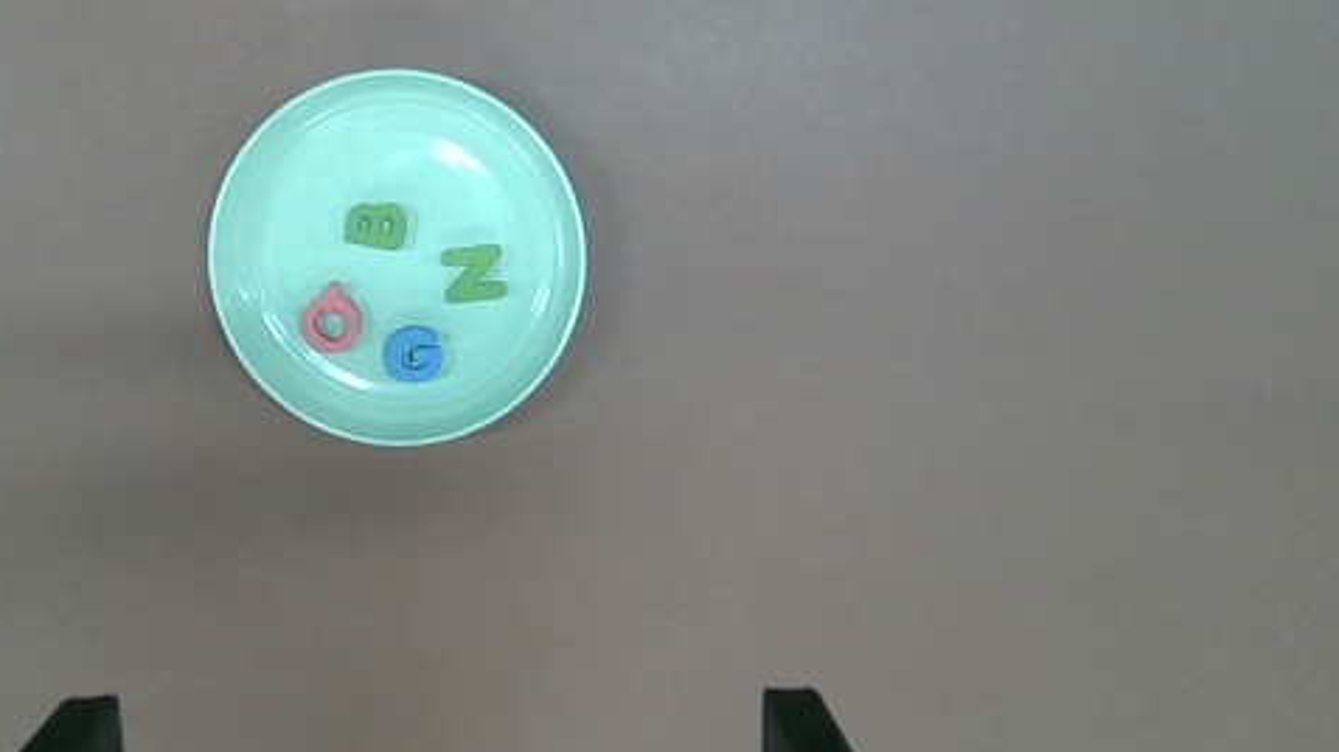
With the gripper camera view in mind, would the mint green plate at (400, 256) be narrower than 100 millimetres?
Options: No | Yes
No
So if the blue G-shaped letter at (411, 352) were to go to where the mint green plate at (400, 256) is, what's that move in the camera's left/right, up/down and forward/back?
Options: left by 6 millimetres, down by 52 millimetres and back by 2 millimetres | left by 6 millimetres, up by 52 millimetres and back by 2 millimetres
left by 6 millimetres, up by 52 millimetres and back by 2 millimetres
